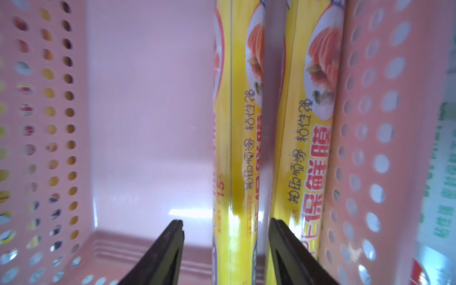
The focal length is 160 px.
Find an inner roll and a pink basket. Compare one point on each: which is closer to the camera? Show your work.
Inner roll: pixel (237, 123), depth: about 11.2 cm
Pink basket: pixel (44, 123), depth: about 13.8 cm
Comparison: 11.2 < 13.8
Closer: inner roll
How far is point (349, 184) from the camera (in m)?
0.10
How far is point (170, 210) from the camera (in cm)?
17.4
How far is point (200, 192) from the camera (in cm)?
16.8
